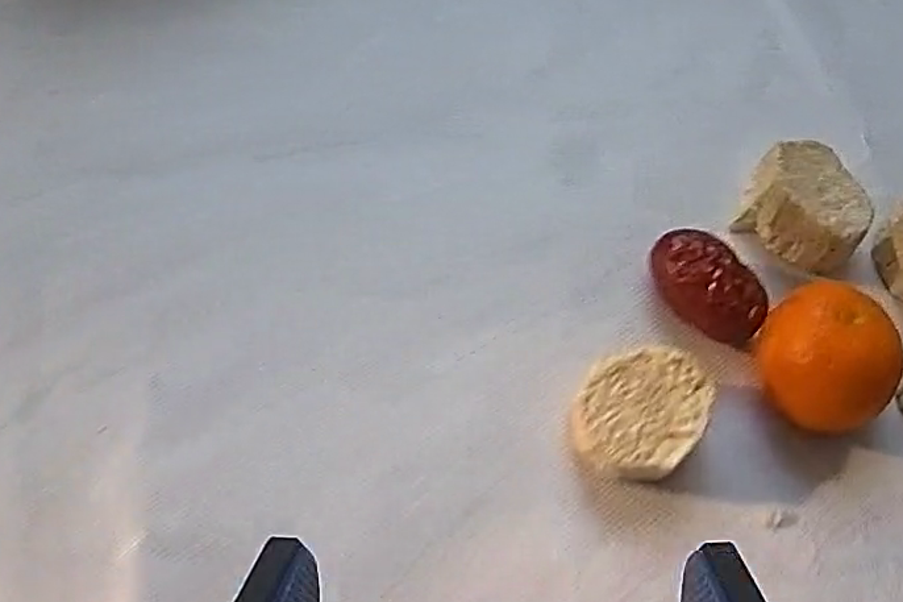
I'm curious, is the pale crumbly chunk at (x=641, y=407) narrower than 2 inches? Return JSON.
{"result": true}

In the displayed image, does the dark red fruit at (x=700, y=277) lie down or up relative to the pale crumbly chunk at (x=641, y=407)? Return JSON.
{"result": "up"}

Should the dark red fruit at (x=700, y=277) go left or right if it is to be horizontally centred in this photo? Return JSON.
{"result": "left"}

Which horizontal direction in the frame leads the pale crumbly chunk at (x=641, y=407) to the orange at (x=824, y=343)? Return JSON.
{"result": "right"}

